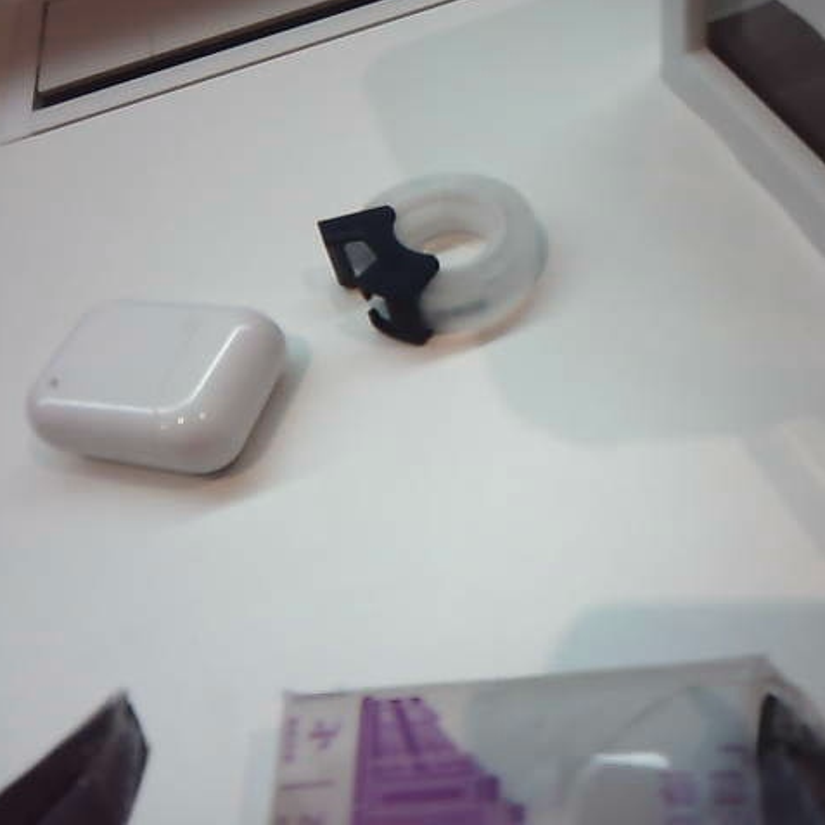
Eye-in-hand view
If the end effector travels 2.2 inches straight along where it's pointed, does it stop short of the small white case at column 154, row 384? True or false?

True.

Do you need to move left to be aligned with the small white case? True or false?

True.

